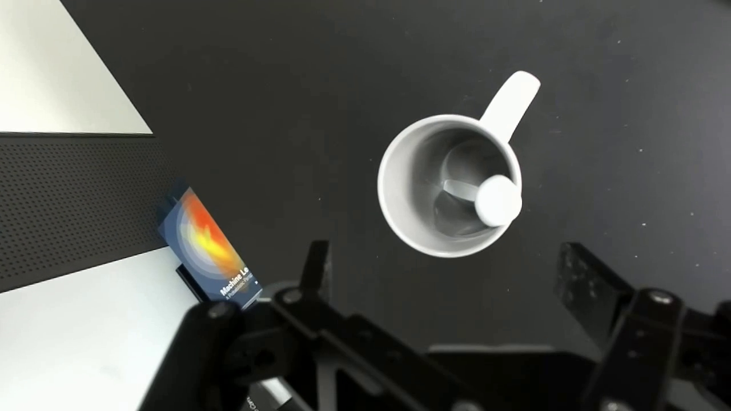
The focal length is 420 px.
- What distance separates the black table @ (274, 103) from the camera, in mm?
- around 439 mm
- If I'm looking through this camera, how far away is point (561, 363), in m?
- around 0.093 m
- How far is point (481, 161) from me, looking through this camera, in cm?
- around 36.2 cm
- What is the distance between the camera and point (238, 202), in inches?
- around 18.7 in
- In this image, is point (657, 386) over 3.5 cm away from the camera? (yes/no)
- yes
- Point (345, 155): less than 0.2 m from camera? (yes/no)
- no
